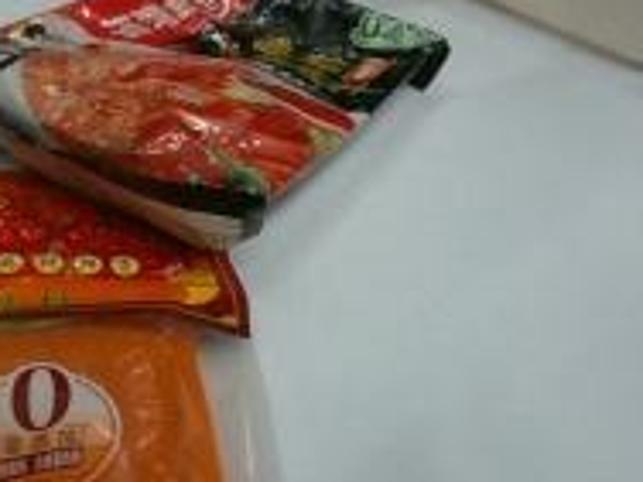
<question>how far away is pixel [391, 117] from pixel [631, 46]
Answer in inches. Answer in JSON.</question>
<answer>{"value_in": 7.1}</answer>
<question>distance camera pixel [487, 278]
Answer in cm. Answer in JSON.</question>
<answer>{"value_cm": 27.0}</answer>
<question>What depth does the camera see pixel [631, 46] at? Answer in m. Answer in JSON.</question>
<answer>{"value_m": 0.439}</answer>
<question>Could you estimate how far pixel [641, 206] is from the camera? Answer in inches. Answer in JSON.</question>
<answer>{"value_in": 12.9}</answer>
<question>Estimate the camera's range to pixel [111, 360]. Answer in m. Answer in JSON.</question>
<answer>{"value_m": 0.187}</answer>
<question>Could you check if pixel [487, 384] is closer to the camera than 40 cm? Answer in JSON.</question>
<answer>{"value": true}</answer>
